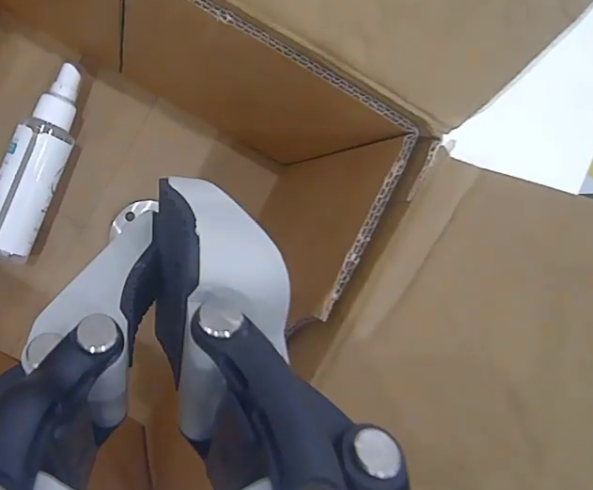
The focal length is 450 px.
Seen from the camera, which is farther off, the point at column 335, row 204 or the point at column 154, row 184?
the point at column 154, row 184
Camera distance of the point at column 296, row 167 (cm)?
approximately 32.5 cm
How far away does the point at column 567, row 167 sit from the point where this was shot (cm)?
approximately 45.3 cm
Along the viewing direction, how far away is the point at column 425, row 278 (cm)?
approximately 20.1 cm
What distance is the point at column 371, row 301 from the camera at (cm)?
approximately 20.5 cm
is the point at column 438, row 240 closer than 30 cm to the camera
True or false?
true
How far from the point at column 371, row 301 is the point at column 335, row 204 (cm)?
approximately 6.1 cm
